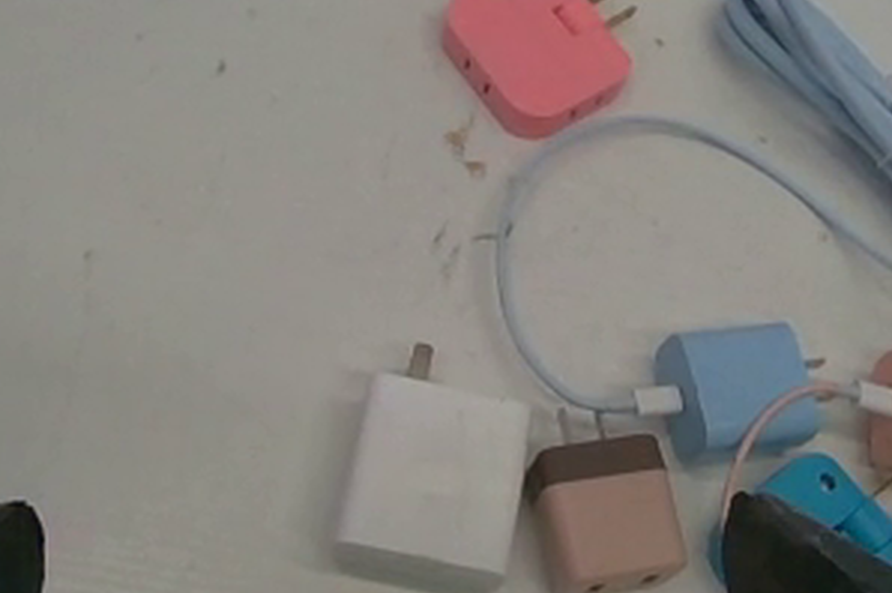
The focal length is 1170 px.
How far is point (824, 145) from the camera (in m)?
0.458
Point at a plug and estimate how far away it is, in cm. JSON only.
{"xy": [528, 43], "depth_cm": 44.1}
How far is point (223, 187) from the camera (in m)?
0.418
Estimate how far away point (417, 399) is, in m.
0.363
